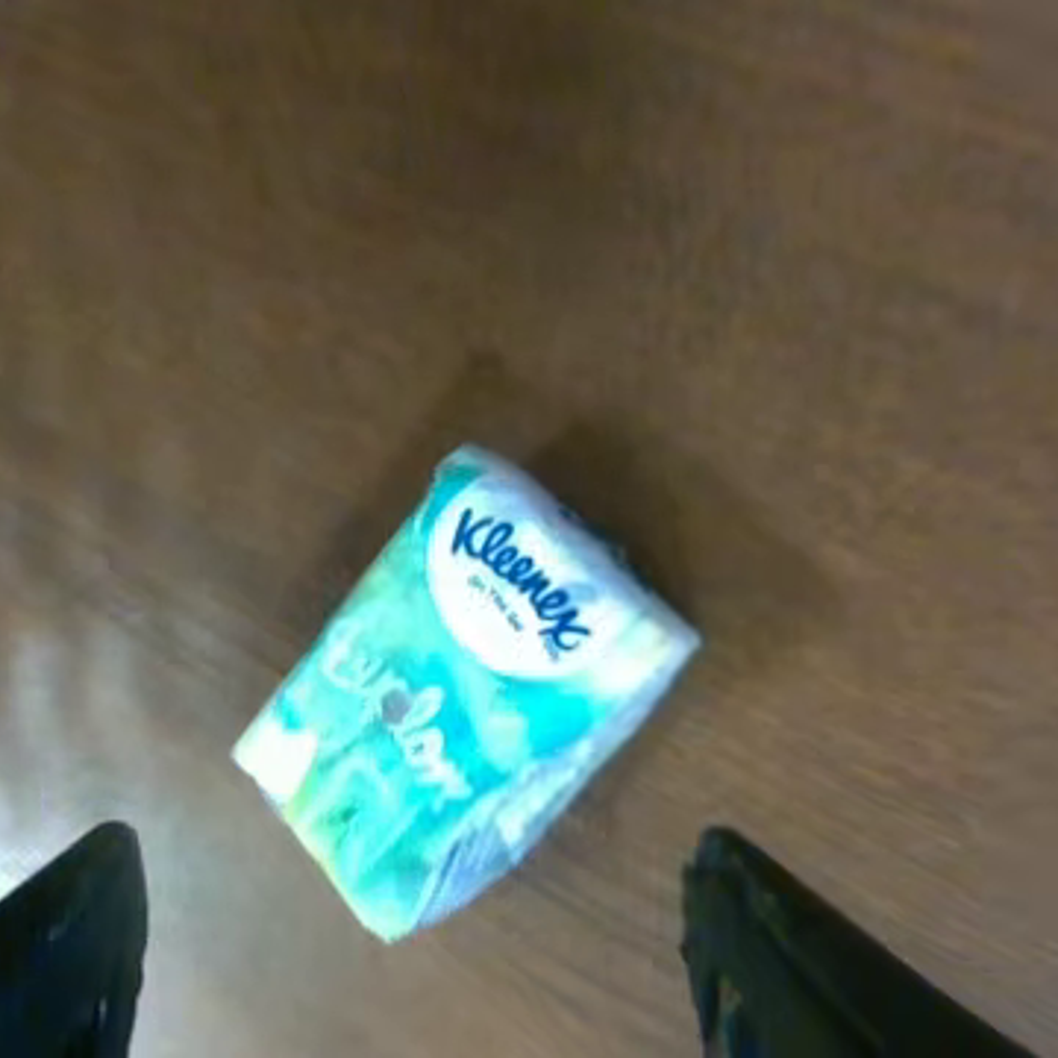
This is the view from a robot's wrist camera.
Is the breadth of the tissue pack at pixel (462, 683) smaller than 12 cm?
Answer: yes
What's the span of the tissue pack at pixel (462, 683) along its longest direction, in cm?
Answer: About 7 cm, I think.
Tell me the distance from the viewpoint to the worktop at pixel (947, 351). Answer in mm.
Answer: It's 157 mm away.
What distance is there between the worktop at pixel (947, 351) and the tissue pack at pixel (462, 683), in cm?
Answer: Just about 10 cm.
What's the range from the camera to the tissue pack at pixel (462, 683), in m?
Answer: Roughly 0.16 m from the viewpoint.
